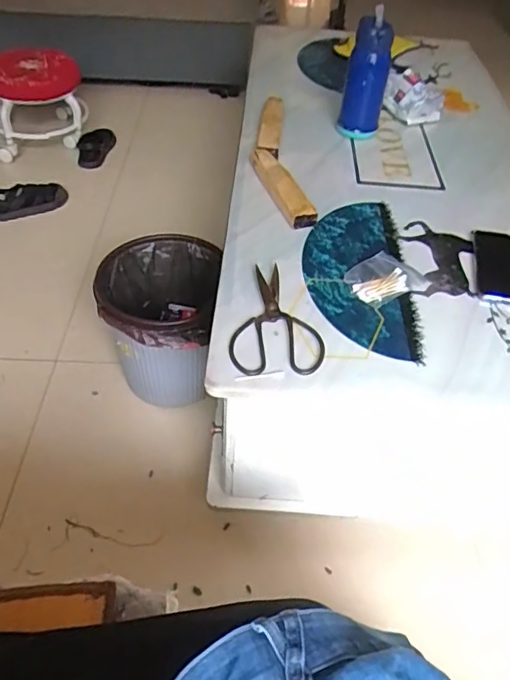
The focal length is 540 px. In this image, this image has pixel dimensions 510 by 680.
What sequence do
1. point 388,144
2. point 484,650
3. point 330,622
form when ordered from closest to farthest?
point 330,622 < point 484,650 < point 388,144

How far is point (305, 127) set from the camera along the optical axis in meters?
1.09

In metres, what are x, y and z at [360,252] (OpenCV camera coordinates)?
(0.164, -0.136, 0.837)

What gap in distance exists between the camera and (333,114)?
43.85 inches

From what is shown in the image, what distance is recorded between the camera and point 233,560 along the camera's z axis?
0.91 metres

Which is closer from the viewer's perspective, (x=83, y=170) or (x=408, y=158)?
(x=408, y=158)

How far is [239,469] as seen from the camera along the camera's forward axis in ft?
2.60

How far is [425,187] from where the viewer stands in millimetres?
982

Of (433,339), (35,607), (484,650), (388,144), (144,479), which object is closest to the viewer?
(35,607)

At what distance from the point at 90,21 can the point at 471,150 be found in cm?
133.9

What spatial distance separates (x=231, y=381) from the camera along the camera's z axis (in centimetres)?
63.5

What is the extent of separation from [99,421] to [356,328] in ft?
1.93

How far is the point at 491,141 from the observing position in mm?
1139

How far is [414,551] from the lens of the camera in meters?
0.86

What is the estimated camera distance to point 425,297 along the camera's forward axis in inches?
30.08

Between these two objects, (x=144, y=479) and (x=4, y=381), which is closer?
(x=144, y=479)

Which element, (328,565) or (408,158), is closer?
(328,565)

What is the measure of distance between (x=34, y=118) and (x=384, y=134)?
1.16 meters

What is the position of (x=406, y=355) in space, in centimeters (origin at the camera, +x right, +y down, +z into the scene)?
(19.4, 1.9, 69.2)

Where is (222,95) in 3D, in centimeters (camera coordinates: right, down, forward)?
(-12.8, -95.4, 210.5)

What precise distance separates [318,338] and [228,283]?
0.535ft

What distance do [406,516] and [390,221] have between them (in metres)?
0.47

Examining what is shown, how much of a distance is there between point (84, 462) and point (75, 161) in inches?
42.69
